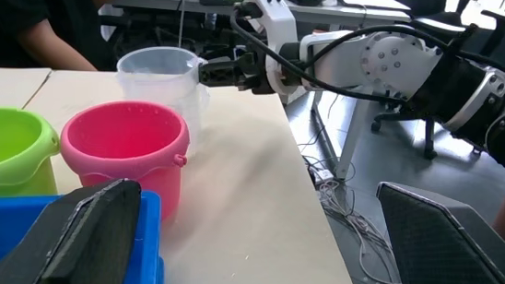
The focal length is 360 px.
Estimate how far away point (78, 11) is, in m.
0.926
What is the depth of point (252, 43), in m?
0.404
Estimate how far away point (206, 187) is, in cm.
42.2
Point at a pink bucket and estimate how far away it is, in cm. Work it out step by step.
Position in the image: (146, 156)
Edge pixels: (68, 122), (180, 169)
Apparent span = √((180 - 68)² + (169 - 122)²) = 121 px
True span ≈ 10.9 cm
Distance = focal length · true span / apparent span = 360 · 10.9 / 121 = 32.4 cm
